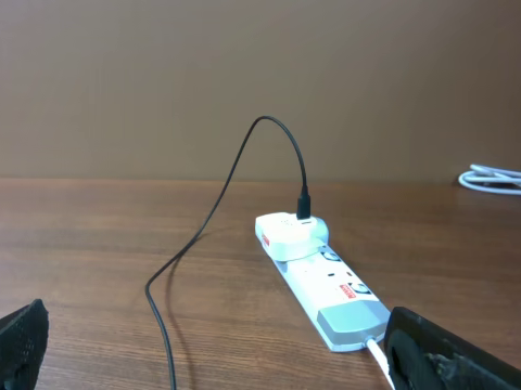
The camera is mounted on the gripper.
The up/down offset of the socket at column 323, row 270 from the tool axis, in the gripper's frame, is 5.8 inches down.
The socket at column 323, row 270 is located 11.2 inches from the end effector's fingertips.
